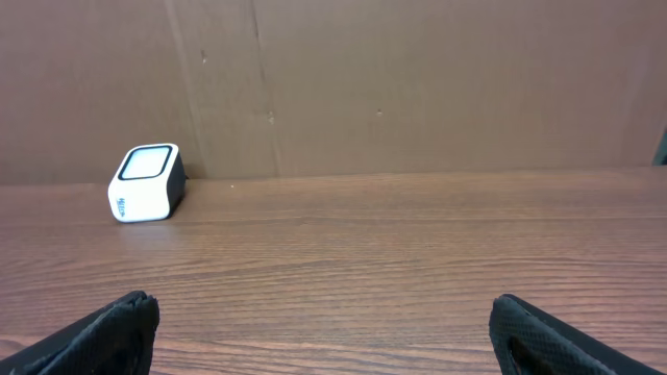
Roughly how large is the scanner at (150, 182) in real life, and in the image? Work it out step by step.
Physical size ≈ 11.6 cm
Endpoints: (109, 186), (185, 179)
Size in the image = √((185 − 109)² + (186 − 179)²) = 76 px
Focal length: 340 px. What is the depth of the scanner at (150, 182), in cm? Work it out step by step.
Depth = focal length × physical size ÷ size in the image = 340 × 11.6 ÷ 76 = 51.9 cm
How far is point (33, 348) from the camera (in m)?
0.062
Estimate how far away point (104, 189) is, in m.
0.659
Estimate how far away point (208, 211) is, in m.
0.540
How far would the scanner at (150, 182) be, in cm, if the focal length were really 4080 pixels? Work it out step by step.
Depth = focal length × physical size ÷ size in the image = 4080 × 11.6 ÷ 76 = 622.7 cm
